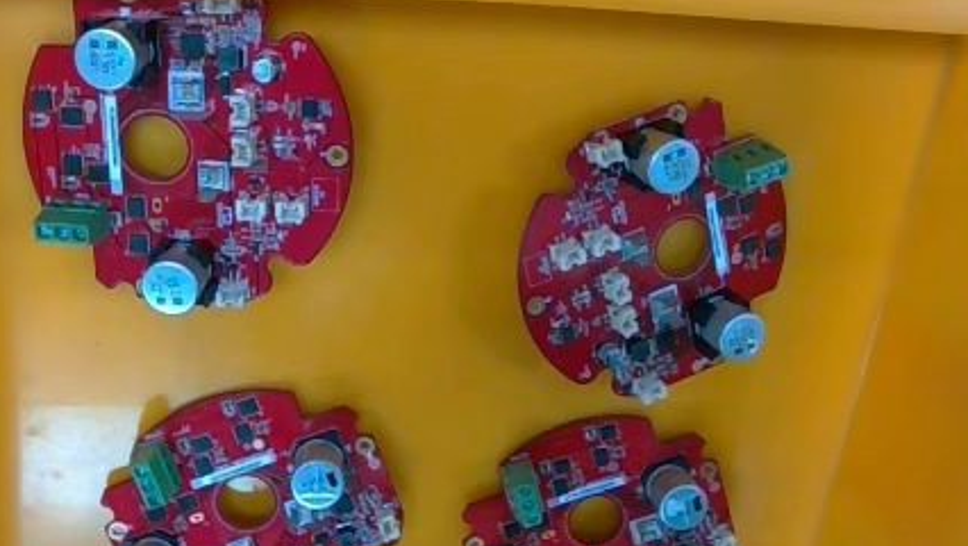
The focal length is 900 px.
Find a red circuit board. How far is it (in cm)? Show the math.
Position in the image: (746, 244)
Edges: (534, 340), (729, 189)
Size in pixels = √((729 − 534)² + (340 − 189)²) = 247 px
True size ≈ 7.5 cm
Depth = focal length × true size ÷ size in pixels = 900 × 7.5 ÷ 247 = 27.3 cm
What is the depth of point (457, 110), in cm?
25.7
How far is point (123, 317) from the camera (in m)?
0.269
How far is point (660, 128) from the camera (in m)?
0.257
